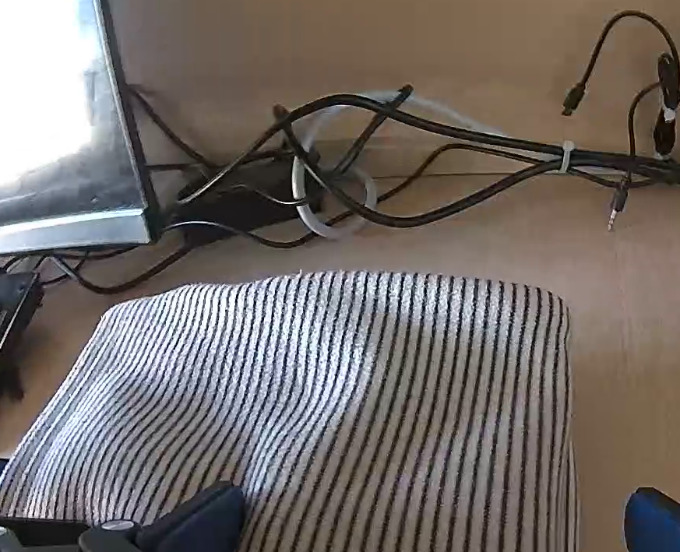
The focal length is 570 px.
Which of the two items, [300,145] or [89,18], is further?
[300,145]

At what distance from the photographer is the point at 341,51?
0.39m

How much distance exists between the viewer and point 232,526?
0.396ft

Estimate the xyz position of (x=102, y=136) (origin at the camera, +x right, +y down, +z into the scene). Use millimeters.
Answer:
(-104, -62, 233)

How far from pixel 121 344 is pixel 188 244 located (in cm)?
24.1

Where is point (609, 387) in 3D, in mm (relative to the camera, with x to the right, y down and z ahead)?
(115, 46, 227)

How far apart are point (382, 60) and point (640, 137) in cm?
18.0

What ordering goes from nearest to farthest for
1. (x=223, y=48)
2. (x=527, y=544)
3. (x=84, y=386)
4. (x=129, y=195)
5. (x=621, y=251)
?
(x=527, y=544) < (x=84, y=386) < (x=129, y=195) < (x=621, y=251) < (x=223, y=48)

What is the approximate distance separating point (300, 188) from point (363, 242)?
0.05 metres

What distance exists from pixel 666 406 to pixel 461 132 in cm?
19.2

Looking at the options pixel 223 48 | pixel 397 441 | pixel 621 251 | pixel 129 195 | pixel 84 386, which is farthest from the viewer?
pixel 223 48

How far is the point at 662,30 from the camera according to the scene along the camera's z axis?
0.933ft

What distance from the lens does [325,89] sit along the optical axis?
41.0 centimetres

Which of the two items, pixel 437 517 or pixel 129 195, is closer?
pixel 437 517

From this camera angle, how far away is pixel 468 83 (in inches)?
14.41

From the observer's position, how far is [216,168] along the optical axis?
1.598 feet

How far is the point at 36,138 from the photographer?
251 mm

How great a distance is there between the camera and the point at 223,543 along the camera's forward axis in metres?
0.12

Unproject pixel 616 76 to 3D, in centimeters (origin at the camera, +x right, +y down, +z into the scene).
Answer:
(16.7, -13.1, 32.2)

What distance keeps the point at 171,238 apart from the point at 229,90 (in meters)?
0.12

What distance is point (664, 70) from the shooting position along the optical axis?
0.29 meters

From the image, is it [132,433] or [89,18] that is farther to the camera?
[89,18]

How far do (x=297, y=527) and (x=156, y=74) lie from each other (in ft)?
1.41
